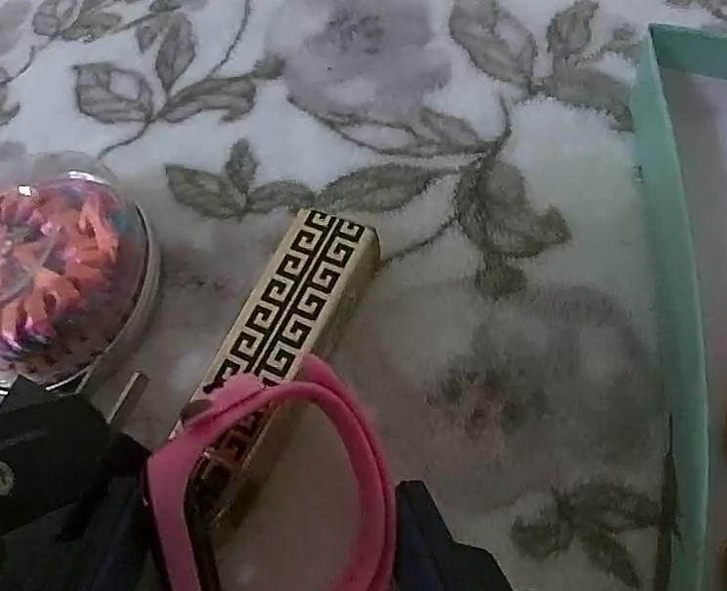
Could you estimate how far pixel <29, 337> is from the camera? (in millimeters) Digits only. 127
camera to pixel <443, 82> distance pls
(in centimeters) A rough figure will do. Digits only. 18
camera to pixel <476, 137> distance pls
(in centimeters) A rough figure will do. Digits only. 17
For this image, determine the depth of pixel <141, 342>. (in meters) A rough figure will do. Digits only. 0.15
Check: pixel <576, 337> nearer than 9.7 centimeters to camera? No.
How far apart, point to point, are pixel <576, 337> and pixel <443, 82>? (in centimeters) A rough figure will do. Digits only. 9
